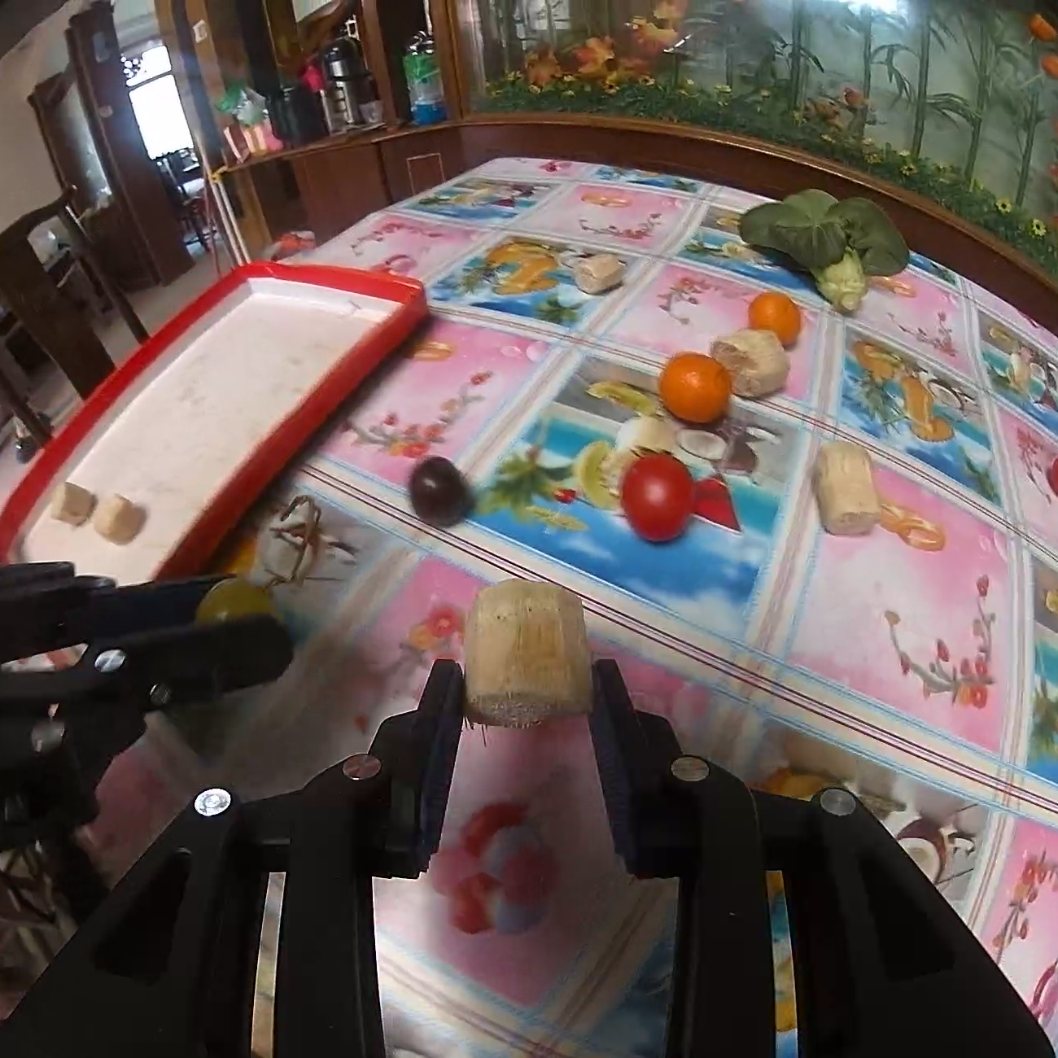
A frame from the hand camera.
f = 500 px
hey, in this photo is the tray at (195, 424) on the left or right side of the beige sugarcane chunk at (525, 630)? Left.
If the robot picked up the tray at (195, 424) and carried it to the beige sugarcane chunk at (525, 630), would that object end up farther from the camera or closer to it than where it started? Closer.
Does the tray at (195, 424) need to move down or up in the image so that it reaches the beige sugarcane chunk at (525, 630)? Down.
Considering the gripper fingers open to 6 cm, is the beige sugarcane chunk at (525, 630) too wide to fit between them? Nope.
